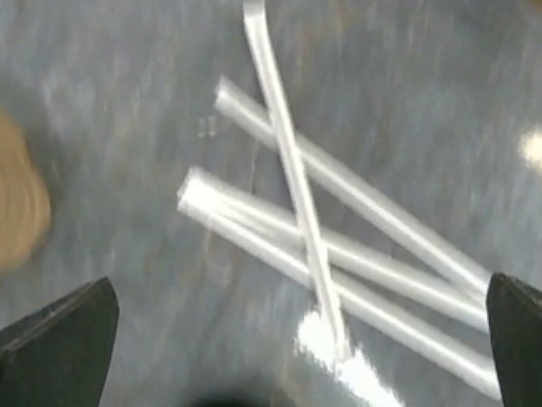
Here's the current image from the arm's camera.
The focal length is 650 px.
Query: Give the depth of point (15,299) relative to the camera.
[A] 26.8 centimeters [B] 46.0 centimeters
Result: [B] 46.0 centimeters
Query: Say the depth of point (406,132).
[A] 80.5 centimeters [B] 41.8 centimeters [C] 11.3 centimeters [D] 21.7 centimeters
Result: [B] 41.8 centimeters
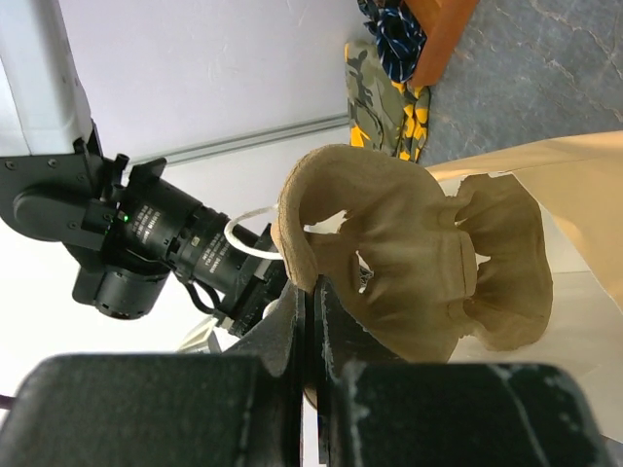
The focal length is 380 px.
Query: Give the depth of point (303,130) relative to the camera.
[A] 98.5 centimeters [B] 47.3 centimeters [C] 68.2 centimeters
Result: [A] 98.5 centimeters
Query: Say the depth of point (146,44).
[A] 66.6 centimeters [B] 317.3 centimeters [C] 692.5 centimeters [D] 145.4 centimeters
Result: [A] 66.6 centimeters
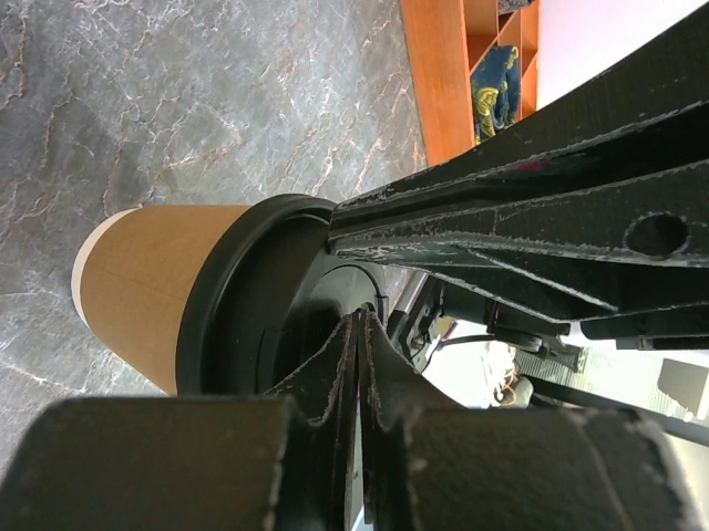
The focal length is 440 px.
Query: Give the depth of point (501,59) relative to the camera.
[A] 57.9 centimeters [B] 38.4 centimeters
Result: [B] 38.4 centimeters
Query: Say the depth of point (432,37).
[A] 55.3 centimeters [B] 34.3 centimeters
Result: [B] 34.3 centimeters
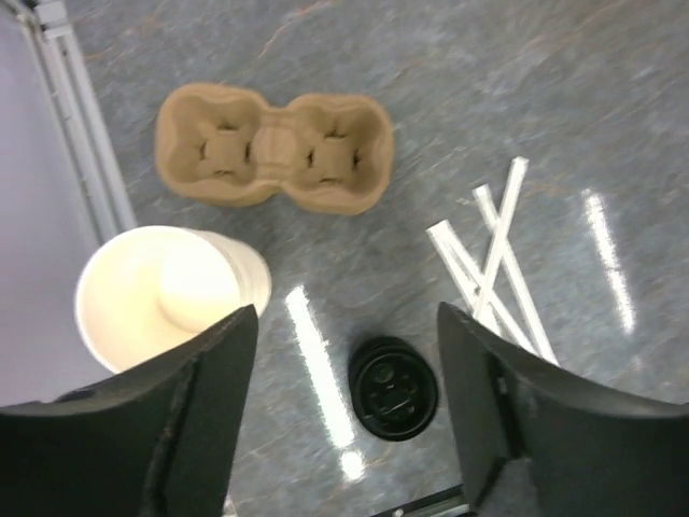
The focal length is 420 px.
Query: Give the depth of point (156,483) relative to the camera.
[A] 14.0 centimeters [B] 7.3 centimeters [C] 3.8 centimeters [D] 26.9 centimeters
Result: [B] 7.3 centimeters
Query: Say the depth of point (85,43).
[A] 24.1 centimeters [B] 47.5 centimeters
Result: [B] 47.5 centimeters
